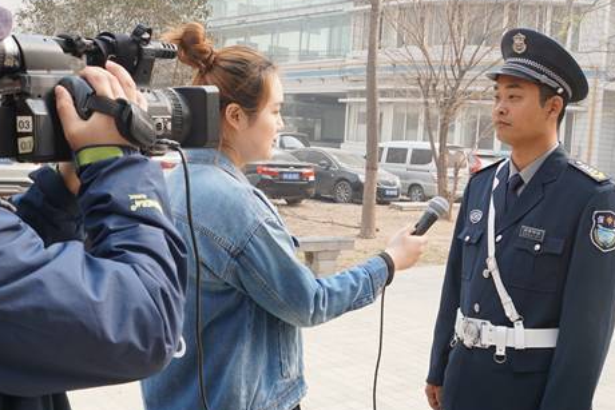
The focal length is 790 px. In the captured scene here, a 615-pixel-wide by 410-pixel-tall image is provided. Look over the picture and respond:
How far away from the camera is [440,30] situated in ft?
55.9

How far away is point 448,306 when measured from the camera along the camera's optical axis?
2923 mm

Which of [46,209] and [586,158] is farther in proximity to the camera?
[586,158]

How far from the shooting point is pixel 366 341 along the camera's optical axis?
6418 millimetres

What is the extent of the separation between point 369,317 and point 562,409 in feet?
15.9

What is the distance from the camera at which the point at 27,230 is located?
47.0 inches

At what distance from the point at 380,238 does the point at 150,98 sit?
36.8ft

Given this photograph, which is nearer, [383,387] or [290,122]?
[383,387]

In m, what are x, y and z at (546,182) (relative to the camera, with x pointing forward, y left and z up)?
(2.61, -0.78, 0.07)

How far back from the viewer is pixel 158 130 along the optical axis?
1.51m

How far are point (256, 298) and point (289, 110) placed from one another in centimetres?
4166

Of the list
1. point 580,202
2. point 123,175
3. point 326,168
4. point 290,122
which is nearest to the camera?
point 123,175

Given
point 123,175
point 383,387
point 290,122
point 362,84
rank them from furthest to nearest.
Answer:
1. point 290,122
2. point 362,84
3. point 383,387
4. point 123,175

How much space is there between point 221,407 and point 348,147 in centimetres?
3383

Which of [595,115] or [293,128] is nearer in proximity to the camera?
[595,115]

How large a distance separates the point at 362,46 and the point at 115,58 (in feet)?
112

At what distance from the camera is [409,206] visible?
56.8ft

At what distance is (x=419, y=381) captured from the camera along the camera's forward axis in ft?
18.1

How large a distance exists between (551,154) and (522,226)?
0.27 meters

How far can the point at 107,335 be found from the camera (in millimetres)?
1157

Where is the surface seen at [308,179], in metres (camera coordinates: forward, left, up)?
(16.62, -0.01, 0.54)

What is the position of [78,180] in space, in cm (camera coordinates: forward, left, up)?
(153, 45, 5)

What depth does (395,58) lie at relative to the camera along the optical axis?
25.7 metres
